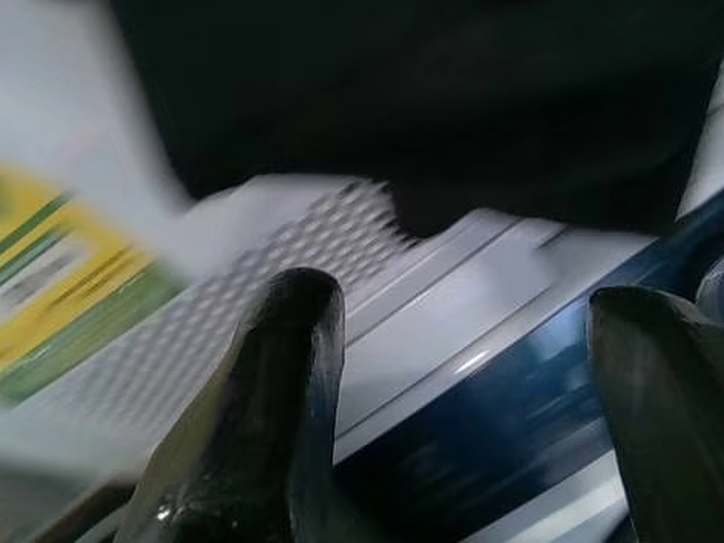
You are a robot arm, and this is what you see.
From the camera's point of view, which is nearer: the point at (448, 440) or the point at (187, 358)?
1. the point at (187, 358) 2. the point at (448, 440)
1. the point at (187, 358)
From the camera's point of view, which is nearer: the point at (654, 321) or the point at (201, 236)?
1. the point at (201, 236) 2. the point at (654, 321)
2. the point at (654, 321)
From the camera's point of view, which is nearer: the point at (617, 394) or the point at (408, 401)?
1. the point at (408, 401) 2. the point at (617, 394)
2. the point at (617, 394)
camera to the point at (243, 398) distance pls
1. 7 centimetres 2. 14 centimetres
1. 7 centimetres
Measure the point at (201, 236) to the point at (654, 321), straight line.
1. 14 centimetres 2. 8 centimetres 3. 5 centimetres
1. 14 centimetres
